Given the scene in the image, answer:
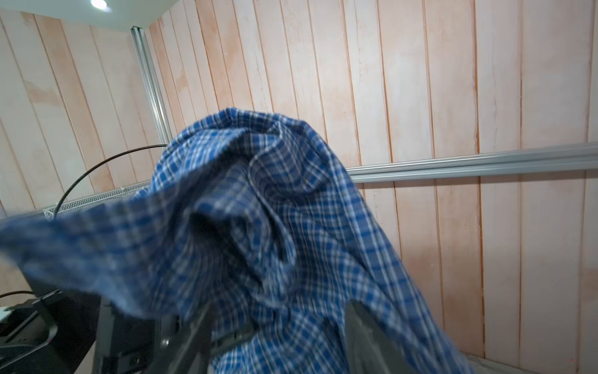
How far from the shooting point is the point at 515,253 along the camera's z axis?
17.22 inches

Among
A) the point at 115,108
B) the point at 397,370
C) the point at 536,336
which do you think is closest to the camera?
the point at 397,370

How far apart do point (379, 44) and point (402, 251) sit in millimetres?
416

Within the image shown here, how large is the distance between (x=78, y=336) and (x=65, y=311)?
25 mm

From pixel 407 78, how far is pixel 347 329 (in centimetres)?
47.2

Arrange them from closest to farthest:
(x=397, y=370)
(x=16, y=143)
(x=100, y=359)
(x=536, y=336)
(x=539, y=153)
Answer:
(x=397, y=370), (x=100, y=359), (x=539, y=153), (x=536, y=336), (x=16, y=143)

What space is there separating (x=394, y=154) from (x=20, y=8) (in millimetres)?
1015

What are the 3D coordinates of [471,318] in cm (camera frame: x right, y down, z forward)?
(35.0, 25.1, 49.5)

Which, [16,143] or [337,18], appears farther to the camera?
[16,143]

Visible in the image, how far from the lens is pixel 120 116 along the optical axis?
72.4 centimetres

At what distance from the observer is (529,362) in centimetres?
46.2

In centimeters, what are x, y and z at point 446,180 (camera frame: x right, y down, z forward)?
(28.1, -1.1, 46.0)

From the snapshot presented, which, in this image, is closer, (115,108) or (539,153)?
(539,153)

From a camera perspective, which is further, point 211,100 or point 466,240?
point 211,100

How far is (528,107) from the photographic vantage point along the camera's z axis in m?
0.39

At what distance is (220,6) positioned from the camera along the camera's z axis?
24.00 inches

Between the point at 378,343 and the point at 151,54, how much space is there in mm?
1088

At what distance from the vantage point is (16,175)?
520 millimetres

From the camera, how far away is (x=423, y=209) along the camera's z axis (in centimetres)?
49.3

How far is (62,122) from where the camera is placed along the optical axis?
23.60 inches

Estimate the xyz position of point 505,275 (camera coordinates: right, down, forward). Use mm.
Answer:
(377, 152, 453)

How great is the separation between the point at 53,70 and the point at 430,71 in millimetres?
984

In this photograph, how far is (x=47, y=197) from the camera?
567 millimetres
